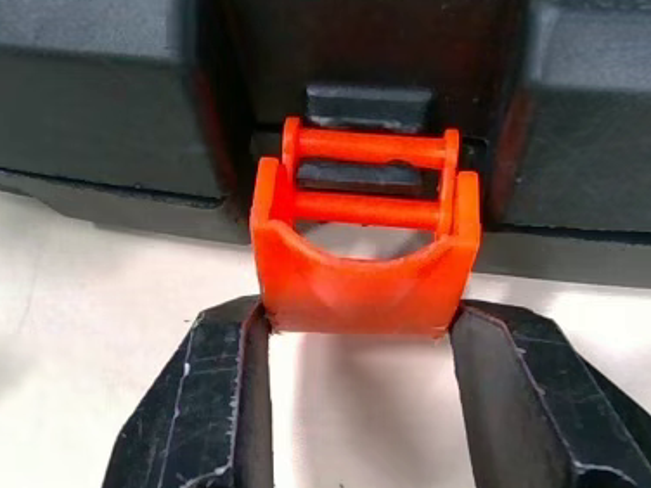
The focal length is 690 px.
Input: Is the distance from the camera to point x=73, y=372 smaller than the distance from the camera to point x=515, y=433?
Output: no
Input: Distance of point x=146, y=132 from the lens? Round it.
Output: 9 cm
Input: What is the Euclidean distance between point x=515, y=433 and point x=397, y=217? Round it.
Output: 3 cm
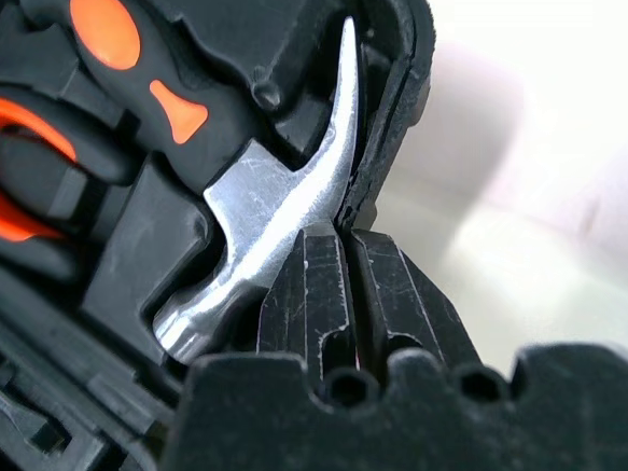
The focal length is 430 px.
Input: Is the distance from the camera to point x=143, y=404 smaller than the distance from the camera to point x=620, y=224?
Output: yes
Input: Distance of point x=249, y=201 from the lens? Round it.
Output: 12 cm
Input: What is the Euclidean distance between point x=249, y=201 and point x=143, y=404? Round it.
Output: 7 cm
